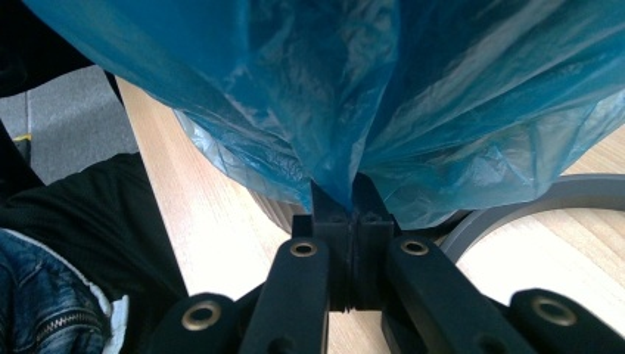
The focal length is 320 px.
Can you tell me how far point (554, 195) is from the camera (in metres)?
0.201

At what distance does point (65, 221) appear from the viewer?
310 mm

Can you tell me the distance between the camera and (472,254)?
7.79 inches

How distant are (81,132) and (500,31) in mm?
1542

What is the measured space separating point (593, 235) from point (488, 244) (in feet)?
0.206

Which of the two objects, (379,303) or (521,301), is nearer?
(521,301)

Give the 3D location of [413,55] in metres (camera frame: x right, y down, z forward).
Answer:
(0.028, -0.034, 0.087)

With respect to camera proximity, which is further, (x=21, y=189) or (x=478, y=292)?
(x=21, y=189)

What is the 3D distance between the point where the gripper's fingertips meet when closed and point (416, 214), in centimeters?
5.6

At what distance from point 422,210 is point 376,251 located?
0.239ft

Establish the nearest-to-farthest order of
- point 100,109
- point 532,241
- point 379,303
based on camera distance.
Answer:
point 379,303 < point 532,241 < point 100,109

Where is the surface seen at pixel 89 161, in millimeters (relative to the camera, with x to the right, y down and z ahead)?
(-822, -62, 1174)

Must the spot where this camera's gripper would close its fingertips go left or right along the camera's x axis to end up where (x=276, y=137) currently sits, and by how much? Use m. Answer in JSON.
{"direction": "left", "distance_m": 0.019}

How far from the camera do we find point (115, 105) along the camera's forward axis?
1.336 metres

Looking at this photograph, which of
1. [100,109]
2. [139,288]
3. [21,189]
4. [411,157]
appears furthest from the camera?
[100,109]

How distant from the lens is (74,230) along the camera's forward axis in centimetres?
30.5

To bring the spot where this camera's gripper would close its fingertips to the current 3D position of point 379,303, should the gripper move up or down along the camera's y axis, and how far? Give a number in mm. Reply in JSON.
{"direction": "down", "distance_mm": 24}

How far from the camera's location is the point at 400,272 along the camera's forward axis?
0.067 metres

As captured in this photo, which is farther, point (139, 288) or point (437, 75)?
point (139, 288)

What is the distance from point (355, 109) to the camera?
8.9 centimetres

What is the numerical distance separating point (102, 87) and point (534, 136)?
1691 mm

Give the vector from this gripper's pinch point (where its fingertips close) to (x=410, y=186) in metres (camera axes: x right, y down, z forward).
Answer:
(0.031, -0.005, 0.017)

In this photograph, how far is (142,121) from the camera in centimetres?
29.6

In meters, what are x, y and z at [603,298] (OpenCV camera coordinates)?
(0.162, 0.067, 0.176)

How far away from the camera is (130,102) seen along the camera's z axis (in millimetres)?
312

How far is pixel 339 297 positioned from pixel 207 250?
0.159 meters

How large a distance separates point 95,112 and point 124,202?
4.092 feet
